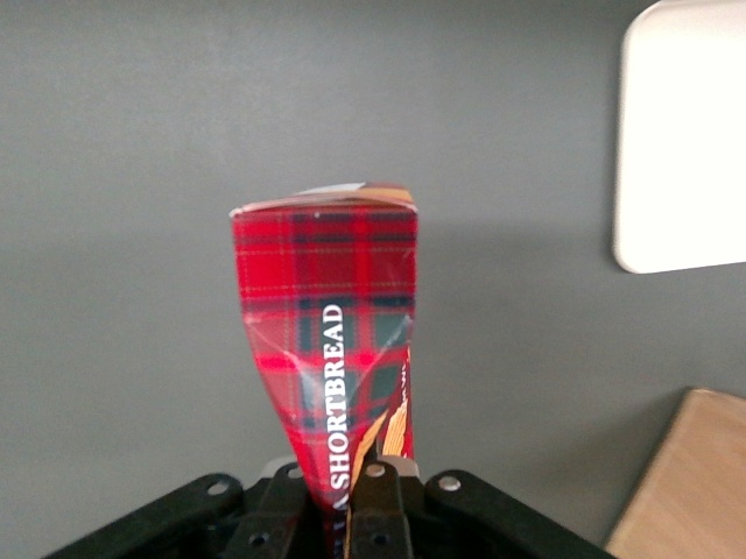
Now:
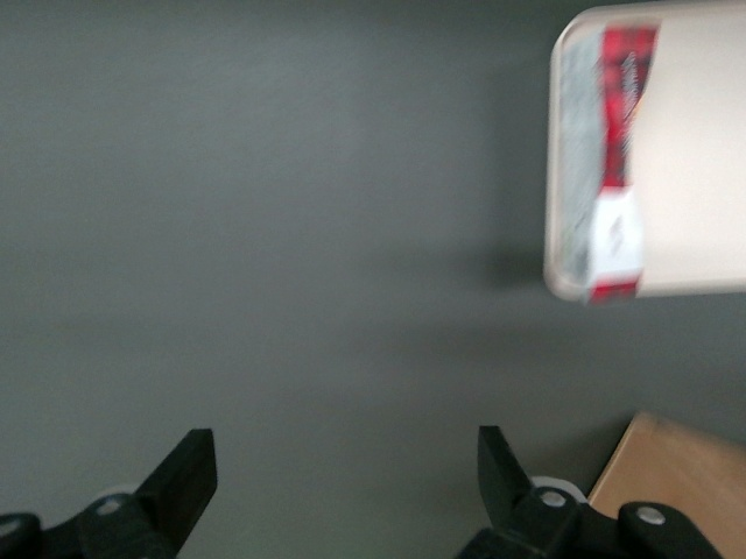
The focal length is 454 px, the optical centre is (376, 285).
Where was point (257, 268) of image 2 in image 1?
hidden
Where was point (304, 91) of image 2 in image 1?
[383, 88]
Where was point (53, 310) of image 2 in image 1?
[121, 321]
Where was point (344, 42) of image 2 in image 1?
[423, 38]
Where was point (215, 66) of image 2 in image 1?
[292, 65]
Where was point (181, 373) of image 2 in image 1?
[255, 377]
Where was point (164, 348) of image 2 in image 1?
[238, 353]
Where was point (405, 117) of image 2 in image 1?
[482, 111]
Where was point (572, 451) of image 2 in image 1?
[635, 427]
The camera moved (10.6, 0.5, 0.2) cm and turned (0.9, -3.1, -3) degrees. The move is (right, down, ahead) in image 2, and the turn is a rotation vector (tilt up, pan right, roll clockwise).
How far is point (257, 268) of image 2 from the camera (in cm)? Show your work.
In image 1: hidden, so can't triangulate
Estimated depth ≈ 46.7 cm
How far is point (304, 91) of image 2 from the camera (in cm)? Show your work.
In image 1: (383, 88)
Lens distortion: small
Without the rotation = (383, 88) rotated by (-0.9, 3.1, 3) degrees = (418, 97)
Shift in x = 418 − 304 = 114 px
Pixels from centre = 418 − 376 = 42 px
Depth = (focal length × move right − pixels from centre × move ahead) / shift = (454 × 10.6 − 42 × 0.2) / 114 = (4812.4 − 8.4) / 114 = 4804 / 114 = 42.1 cm
